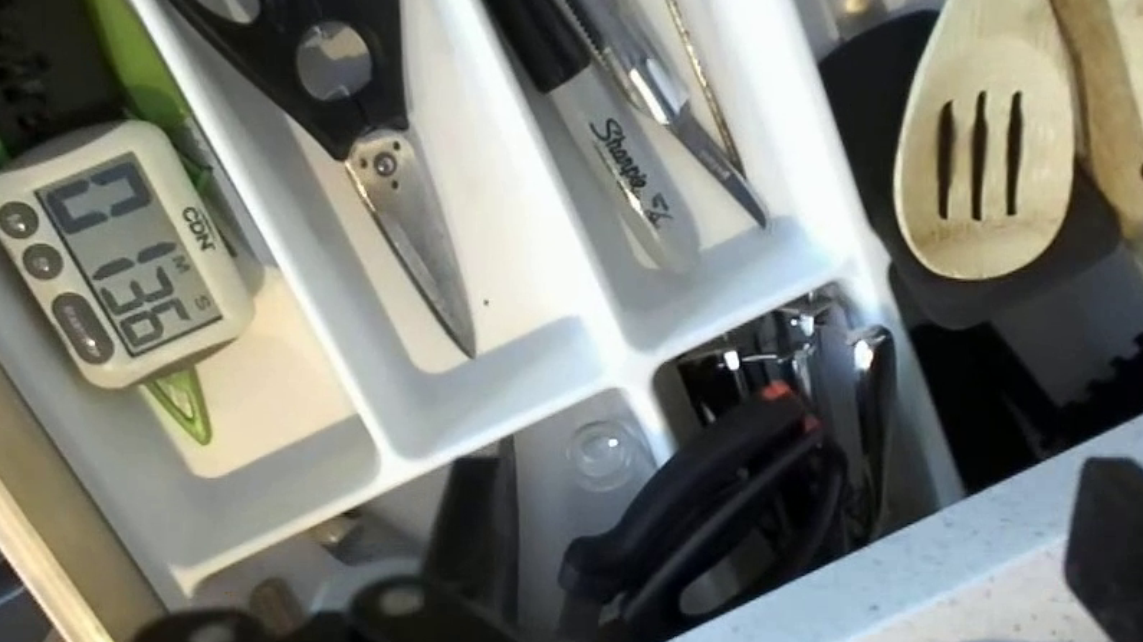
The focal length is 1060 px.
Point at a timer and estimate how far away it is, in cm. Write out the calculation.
Pixel: (120, 253)
Endpoints: (56, 139), (179, 367)
Apparent size = sqrt((179 - 56)^2 + (367 - 139)^2) = 259 px
Real size: about 8.4 cm
Depth = focal length * real size / apparent size = 1060 * 8.4 / 259 = 34.4 cm
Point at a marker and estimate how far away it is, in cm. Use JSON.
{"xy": [613, 134], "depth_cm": 38.3}
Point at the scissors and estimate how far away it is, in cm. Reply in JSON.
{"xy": [332, 61], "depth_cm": 36.1}
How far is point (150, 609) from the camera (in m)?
0.367
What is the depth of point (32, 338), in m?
0.356
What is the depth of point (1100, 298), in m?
0.422
